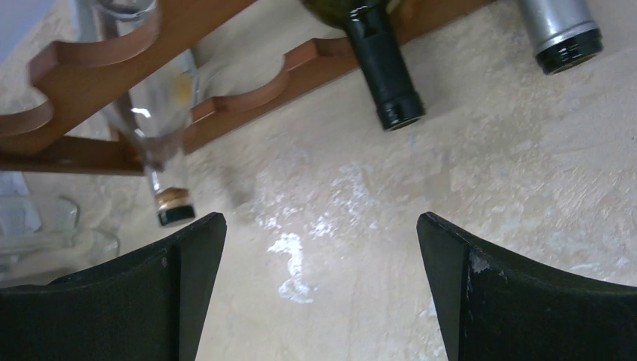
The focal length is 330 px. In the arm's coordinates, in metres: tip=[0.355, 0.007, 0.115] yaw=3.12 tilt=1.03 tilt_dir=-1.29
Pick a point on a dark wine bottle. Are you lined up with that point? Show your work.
Dark wine bottle: at (379, 68)
Spot straight below the gripper: (384, 214)
Offset right in the picture ~ 0.012 m
Offset up in the picture ~ 0.091 m
Picture right, in the arm's axes = (cos(yaw), sin(yaw)) = (cos(3.12), sin(3.12)) = (-1.000, 0.022)
Picture up, in the arm's axes = (-sin(yaw), cos(yaw)) = (-0.022, -1.000)
Move = offset right * picture right + offset up * picture up = 0.012 * (-1.000, 0.022) + 0.091 * (-0.022, -1.000) = (-0.014, -0.091) m
Target = tip + move = (0.355, 0.007) + (-0.014, -0.091) = (0.341, -0.084) m
Length of the move = sqrt((-0.014)**2 + (-0.091)**2) = 0.092 m
Lined up (within 0.02 m)? 0.092 >= 0.02, so no
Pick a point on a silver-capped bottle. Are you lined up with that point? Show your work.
Silver-capped bottle: at (560, 26)
Spot straight below the gripper: (384, 214)
Offset right in the picture ~ 0.106 m
Offset up in the picture ~ 0.098 m
Picture right, in the arm's axes = (cos(yaw), sin(yaw)) = (cos(3.12), sin(3.12)) = (-1.000, 0.022)
Picture up, in the arm's axes = (-sin(yaw), cos(yaw)) = (-0.022, -1.000)
Move = offset right * picture right + offset up * picture up = 0.106 * (-1.000, 0.022) + 0.098 * (-0.022, -1.000) = (-0.108, -0.096) m
Target = tip + move = (0.355, 0.007) + (-0.108, -0.096) = (0.247, -0.089) m
Length of the move = sqrt((-0.108)**2 + (-0.096)**2) = 0.144 m
Lined up (within 0.02 m)? 0.144 >= 0.02, so no
